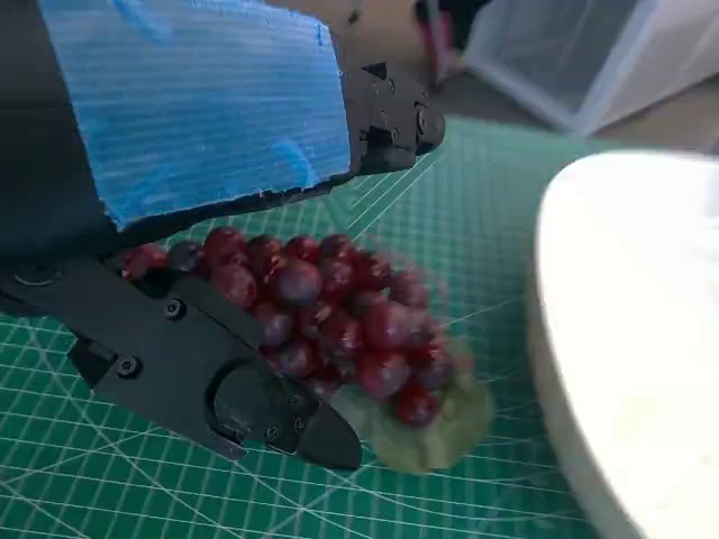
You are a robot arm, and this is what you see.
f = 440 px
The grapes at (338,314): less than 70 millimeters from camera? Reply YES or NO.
NO
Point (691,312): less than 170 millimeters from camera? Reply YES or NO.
NO
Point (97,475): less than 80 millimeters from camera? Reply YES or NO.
NO
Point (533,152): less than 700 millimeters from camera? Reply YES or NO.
YES
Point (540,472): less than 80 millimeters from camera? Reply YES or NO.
NO
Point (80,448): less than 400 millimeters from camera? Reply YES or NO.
YES
